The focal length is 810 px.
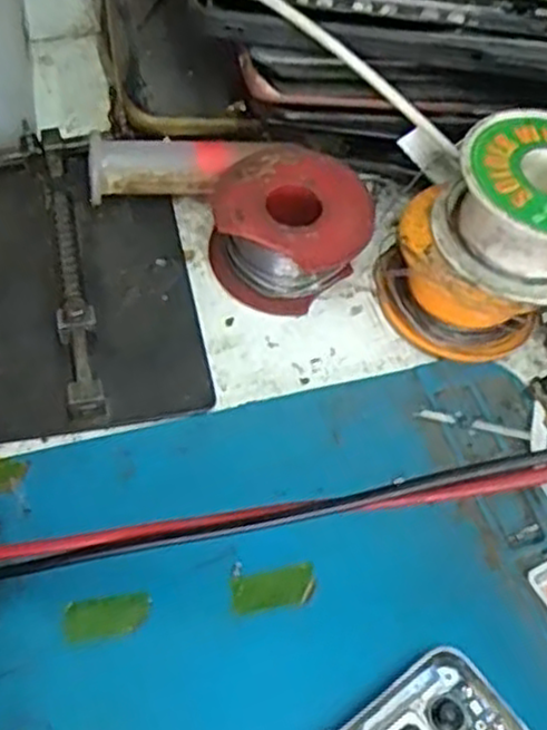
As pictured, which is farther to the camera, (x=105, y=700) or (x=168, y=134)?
(x=168, y=134)

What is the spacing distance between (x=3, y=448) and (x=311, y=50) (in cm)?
17.0

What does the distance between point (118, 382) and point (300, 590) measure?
8.4 cm

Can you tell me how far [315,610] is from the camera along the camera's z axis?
227mm

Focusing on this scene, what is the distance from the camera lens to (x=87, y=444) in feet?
0.797

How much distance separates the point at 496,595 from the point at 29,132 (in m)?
0.218

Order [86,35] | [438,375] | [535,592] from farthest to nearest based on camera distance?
1. [86,35]
2. [438,375]
3. [535,592]

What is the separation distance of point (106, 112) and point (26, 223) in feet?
0.205

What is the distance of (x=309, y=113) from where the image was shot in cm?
28.6

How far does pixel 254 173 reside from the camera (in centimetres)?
27.5

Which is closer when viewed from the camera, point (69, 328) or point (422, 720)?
point (422, 720)

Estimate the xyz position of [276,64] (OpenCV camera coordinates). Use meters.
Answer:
(0.000, -0.104, 0.283)

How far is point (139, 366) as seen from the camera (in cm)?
25.8

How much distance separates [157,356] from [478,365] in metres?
0.105

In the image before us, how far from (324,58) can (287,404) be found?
0.121 m

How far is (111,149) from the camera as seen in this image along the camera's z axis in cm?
27.6

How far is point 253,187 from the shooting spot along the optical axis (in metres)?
0.271

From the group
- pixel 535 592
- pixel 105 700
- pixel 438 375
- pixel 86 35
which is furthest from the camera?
pixel 86 35

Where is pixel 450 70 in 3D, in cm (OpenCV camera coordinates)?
(5.9, -10.0, 28.6)

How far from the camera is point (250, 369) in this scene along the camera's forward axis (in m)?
0.266

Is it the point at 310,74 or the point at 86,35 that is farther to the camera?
the point at 86,35

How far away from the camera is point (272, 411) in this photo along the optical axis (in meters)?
0.257

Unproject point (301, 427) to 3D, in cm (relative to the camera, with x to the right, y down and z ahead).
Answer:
(0.8, 1.9, 25.4)
